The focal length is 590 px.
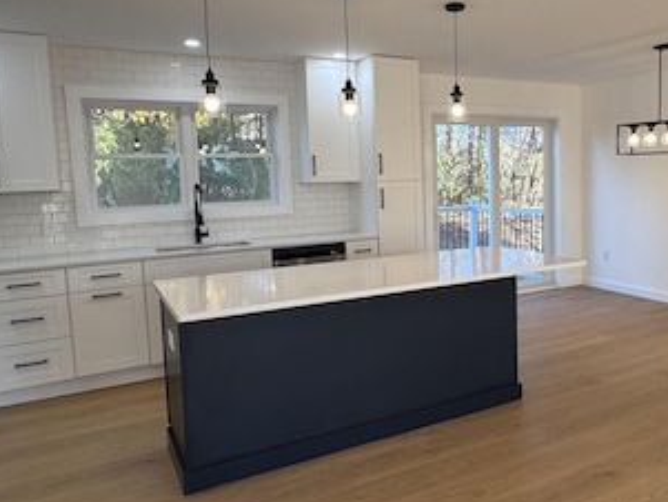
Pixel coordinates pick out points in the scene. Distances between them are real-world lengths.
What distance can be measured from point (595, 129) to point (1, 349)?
6154 millimetres

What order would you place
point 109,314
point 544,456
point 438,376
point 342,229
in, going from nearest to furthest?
1. point 544,456
2. point 438,376
3. point 109,314
4. point 342,229

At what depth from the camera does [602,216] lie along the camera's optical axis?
22.0ft

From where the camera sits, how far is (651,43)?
455cm

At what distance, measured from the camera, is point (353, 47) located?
4.85 metres

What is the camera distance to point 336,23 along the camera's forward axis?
4103mm

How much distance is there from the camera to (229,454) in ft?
10.1

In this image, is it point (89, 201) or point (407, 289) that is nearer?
point (407, 289)

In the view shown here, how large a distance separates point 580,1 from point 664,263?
12.0 ft

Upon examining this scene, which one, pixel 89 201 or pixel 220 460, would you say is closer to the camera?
pixel 220 460

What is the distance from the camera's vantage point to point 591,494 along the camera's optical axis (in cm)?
257

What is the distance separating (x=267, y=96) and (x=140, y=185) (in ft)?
4.34

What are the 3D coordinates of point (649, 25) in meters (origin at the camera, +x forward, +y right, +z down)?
(3.96, 2.35, -1.68)

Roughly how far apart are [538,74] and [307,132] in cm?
272

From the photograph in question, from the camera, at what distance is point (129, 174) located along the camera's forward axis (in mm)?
5223

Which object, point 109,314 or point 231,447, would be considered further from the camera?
point 109,314

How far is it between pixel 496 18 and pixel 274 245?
247 centimetres

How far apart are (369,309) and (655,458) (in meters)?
1.68

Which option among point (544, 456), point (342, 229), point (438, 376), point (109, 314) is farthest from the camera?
point (342, 229)

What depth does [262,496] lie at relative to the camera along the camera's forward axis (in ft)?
9.57

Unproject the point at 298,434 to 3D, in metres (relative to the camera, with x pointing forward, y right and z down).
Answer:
(3.21, -0.15, 0.96)

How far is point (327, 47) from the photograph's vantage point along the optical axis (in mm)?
4879

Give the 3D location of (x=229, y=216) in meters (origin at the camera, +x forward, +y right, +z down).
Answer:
(5.45, -0.85, -0.32)
